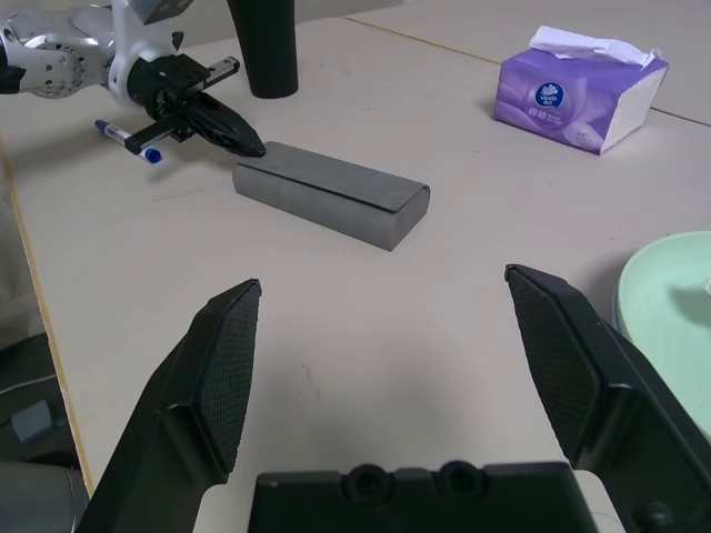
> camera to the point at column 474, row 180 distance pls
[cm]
About 38.1 centimetres
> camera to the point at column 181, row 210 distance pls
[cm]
About 36.7 centimetres
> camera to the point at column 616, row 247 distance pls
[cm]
About 30.6 centimetres
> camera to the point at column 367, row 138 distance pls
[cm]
About 45.0 centimetres
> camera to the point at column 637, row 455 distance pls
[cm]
About 7.7 centimetres
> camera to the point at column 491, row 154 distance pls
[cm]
About 41.4 centimetres
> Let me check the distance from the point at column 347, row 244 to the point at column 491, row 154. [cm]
About 19.0 centimetres
